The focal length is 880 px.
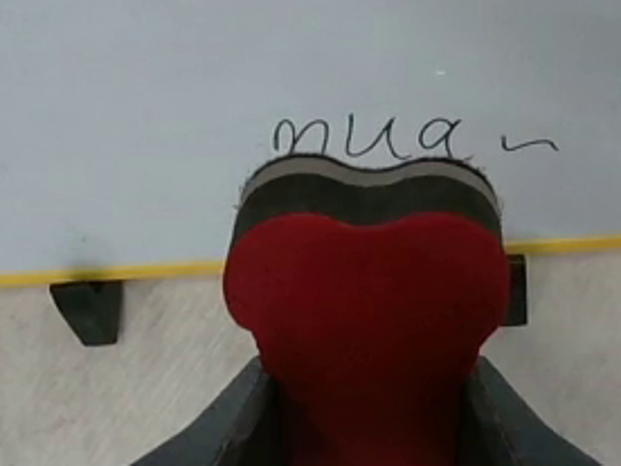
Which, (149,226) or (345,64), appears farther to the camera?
(149,226)

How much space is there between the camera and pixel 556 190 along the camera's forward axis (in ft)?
0.87

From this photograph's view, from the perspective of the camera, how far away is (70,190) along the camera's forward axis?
0.28m

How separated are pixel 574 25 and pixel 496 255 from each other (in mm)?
132

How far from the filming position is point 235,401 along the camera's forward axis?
11.9cm

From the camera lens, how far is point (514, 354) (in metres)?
0.29

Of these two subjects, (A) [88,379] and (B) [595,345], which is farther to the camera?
(A) [88,379]

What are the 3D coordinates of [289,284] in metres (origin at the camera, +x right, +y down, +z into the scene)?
(-0.003, 0.007, 0.119)

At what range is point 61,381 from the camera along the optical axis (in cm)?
32.2

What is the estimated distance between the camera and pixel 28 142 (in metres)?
0.27

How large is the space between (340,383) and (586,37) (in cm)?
14.0

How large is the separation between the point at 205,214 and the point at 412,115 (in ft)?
0.25

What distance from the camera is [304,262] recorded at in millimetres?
117

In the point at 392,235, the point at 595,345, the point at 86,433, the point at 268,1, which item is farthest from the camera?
the point at 86,433

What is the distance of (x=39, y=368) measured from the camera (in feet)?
1.07

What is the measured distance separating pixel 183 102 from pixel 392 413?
14.5cm

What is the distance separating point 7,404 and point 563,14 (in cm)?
23.3

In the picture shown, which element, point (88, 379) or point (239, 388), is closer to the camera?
point (239, 388)

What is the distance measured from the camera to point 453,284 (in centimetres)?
11.6

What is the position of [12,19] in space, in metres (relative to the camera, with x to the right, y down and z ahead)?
(-0.078, -0.056, 0.240)

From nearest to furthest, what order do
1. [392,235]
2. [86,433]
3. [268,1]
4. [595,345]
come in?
1. [392,235]
2. [268,1]
3. [595,345]
4. [86,433]

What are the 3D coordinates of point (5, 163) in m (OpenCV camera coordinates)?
(-0.092, -0.021, 0.275)

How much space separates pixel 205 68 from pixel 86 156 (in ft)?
0.17
